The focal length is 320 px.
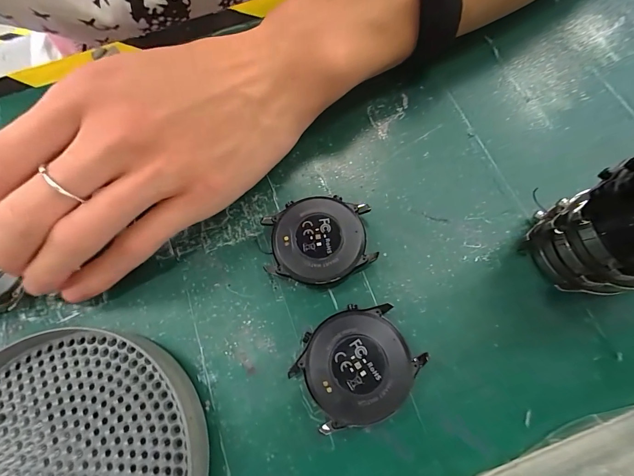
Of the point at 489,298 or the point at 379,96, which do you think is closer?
the point at 489,298

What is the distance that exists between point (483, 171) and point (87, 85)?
0.608ft

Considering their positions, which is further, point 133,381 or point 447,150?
point 447,150

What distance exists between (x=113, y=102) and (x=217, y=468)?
6.00 inches

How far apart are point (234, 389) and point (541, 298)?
146 mm

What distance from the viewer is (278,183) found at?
0.579 ft

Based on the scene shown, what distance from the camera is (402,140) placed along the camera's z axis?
18.1 centimetres

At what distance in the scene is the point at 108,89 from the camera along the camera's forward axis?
123mm

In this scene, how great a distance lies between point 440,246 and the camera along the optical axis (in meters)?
0.160

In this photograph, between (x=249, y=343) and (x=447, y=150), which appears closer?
(x=249, y=343)

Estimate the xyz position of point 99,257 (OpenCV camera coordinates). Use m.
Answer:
(-0.093, 0.009, 0.137)

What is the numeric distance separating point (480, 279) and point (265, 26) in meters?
0.158

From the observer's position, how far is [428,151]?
0.176 m

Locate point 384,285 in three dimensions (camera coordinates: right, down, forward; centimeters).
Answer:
(3.2, 2.3, 15.3)

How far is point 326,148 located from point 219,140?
64 mm

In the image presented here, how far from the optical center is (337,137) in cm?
18.4

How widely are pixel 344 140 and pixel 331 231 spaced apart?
62mm

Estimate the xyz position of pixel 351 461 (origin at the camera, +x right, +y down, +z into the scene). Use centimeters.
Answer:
(1.4, 9.2, 13.2)

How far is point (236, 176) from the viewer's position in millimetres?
153

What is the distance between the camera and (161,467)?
0.420 ft

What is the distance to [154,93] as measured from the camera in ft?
0.424
